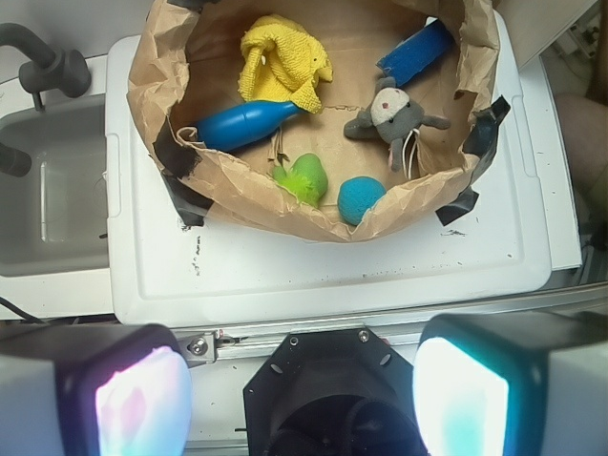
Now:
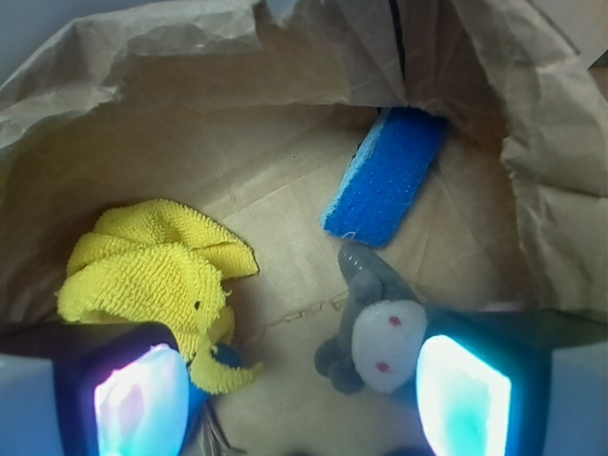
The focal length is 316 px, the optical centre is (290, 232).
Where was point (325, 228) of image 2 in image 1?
[377, 65]
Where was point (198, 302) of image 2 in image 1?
[315, 58]
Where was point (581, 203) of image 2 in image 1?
[477, 48]
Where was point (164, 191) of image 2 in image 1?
[301, 22]
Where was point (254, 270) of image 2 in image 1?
[330, 79]
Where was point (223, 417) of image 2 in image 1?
[284, 140]
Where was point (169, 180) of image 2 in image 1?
[307, 17]
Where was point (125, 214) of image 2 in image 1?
[284, 19]
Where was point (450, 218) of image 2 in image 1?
[435, 96]
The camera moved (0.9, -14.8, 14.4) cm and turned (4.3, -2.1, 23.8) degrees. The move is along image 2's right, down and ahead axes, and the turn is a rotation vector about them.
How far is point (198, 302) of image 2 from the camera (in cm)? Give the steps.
Same point in image 1: (315, 58)
Lens distortion: small
Corrected for the turn = (315, 58) rotated by (-4.3, 2.1, -23.8) degrees = (260, 89)
Disparity in y = 89 - 302 = -213 px
Pixels from centre = 89 - 232 = -143 px
Depth = (focal length * move down - pixels from centre * move ahead) / disparity = (316 * (-14.8) - (-143) * 14.4) / (-213) = (-4676.8 - (-2059.2)) / (-213) = -2617.6 / (-213) = 12.3 cm
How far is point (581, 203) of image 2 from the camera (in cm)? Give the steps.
Same point in image 1: (477, 48)
Lens distortion: too large to triangulate
Depth ~ 6.7 cm
